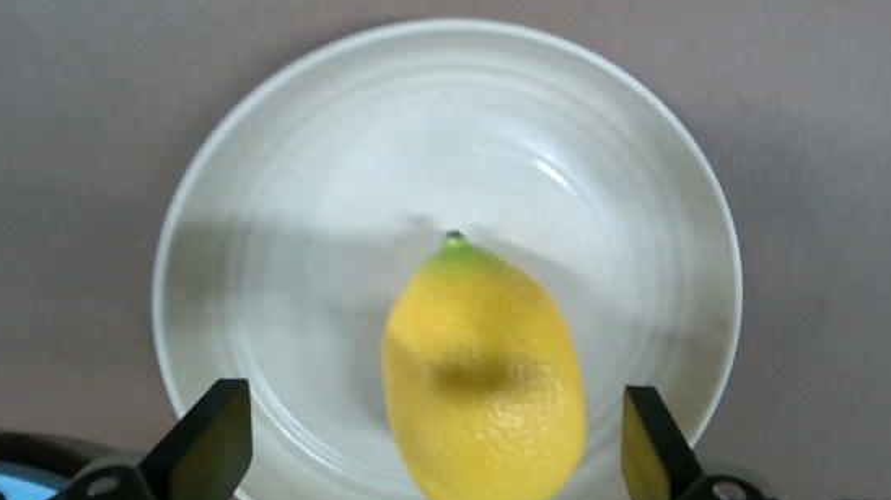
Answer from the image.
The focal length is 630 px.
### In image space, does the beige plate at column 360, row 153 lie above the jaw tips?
yes

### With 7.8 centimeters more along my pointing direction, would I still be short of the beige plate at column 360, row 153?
no

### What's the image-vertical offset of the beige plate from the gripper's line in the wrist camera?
6.5 centimeters up

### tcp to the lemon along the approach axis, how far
1.3 centimeters

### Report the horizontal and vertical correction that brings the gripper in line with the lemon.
1.2 centimeters to the right, 0.2 centimeters up

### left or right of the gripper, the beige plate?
left

